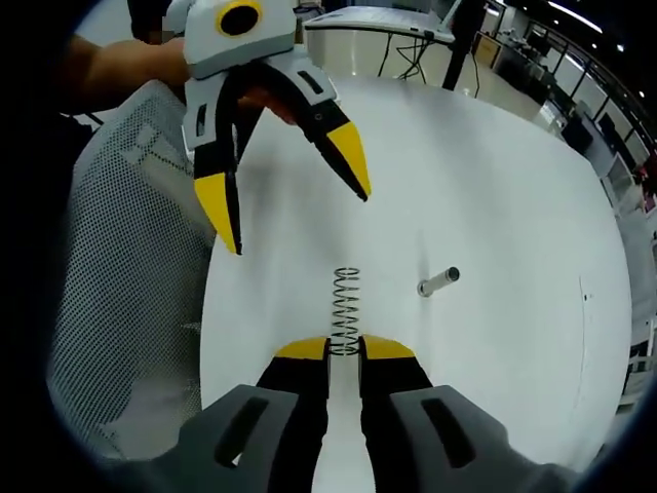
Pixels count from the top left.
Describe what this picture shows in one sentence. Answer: Two black, grey and yellow grippers are over a white table with a metal spring and a small cylindrical part on it, in what looks like an indoor workspace.
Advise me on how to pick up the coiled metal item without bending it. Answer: Grip it gently across its sides and lift it straight up without stretching the coils.
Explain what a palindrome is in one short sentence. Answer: A palindrome is a word or phrase that reads the same forwards and backwards.
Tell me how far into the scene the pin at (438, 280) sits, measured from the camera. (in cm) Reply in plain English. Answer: 15.9 cm.
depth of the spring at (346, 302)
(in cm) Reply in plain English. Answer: Estimated at 19.3 cm.
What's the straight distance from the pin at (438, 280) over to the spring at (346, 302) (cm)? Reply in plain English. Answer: About 8.3 cm.
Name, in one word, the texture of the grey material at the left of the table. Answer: Mesh
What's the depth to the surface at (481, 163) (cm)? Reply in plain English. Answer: Its depth is about 27.1 cm.
